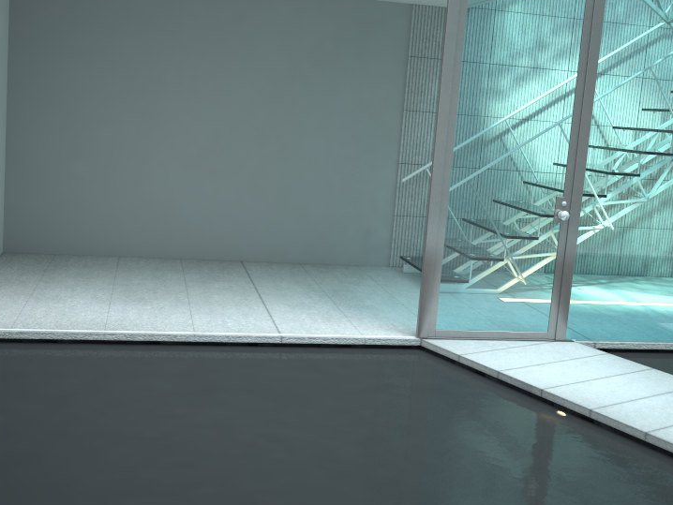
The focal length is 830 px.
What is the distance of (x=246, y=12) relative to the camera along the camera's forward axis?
5.90 metres

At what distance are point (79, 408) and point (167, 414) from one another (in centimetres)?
35

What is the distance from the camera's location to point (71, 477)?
271 cm

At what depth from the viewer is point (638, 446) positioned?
11.1ft

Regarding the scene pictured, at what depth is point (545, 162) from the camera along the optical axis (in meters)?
4.47

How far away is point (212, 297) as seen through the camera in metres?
5.02

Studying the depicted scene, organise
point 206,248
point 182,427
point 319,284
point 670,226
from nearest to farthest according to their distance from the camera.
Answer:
point 182,427 < point 670,226 < point 319,284 < point 206,248

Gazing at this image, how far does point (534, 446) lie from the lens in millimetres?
3292

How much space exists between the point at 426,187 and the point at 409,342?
222 centimetres

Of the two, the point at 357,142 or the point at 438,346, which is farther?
the point at 357,142

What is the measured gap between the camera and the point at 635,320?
4.76m

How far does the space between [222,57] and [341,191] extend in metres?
1.33

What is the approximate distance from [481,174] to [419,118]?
2.01 m

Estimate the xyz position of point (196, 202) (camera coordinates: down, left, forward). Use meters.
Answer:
(-0.37, 1.03, 6.07)

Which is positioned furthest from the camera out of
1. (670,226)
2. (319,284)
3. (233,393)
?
(319,284)

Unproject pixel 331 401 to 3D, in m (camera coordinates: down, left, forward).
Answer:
(0.64, 0.02, 3.60)

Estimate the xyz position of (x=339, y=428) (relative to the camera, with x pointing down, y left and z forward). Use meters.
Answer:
(0.69, -0.01, 3.30)

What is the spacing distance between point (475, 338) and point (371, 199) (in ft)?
6.74

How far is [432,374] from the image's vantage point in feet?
13.4

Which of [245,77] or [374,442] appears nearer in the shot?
[374,442]

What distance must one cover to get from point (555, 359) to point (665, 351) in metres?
0.95

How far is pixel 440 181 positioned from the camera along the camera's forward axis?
4.35 m

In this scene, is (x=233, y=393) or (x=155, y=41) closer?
(x=233, y=393)
